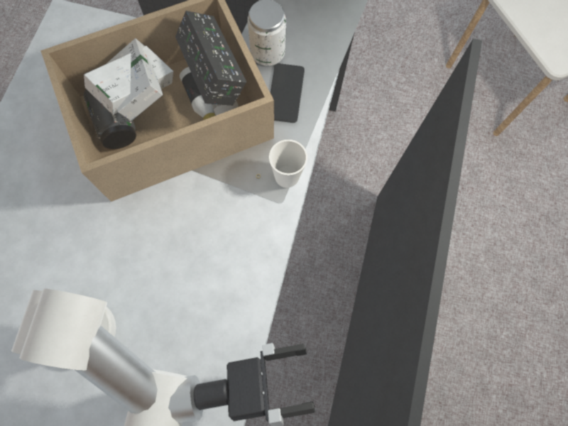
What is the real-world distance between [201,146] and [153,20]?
0.294 metres

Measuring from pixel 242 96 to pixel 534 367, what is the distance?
4.840 ft

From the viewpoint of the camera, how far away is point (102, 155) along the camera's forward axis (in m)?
1.099

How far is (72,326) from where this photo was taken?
27.64 inches

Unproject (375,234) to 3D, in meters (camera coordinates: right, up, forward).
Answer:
(0.332, -0.078, 1.710)

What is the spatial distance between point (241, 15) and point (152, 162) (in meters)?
0.889

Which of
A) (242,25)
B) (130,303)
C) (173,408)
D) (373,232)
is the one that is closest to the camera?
(173,408)

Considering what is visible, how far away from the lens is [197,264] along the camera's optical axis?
1.029 m

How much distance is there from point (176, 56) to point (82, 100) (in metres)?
0.251

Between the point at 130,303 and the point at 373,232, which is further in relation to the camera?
the point at 373,232

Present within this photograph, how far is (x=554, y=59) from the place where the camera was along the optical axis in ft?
5.351

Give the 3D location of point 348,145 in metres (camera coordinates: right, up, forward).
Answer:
(0.278, 0.287, 2.026)

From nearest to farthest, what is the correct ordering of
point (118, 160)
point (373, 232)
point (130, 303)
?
point (118, 160) < point (130, 303) < point (373, 232)

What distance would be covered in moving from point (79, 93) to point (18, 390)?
0.669 m

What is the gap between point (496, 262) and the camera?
74.09 inches

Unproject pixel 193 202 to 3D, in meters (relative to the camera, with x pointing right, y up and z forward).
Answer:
(-0.205, 0.023, 1.072)

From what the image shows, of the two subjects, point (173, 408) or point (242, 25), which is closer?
point (173, 408)

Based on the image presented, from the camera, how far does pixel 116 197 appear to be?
106.0 centimetres

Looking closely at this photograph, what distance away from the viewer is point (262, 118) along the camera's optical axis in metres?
1.008

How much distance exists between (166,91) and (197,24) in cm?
22.4

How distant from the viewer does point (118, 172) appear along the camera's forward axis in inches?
37.81

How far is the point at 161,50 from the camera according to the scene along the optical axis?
3.669 ft
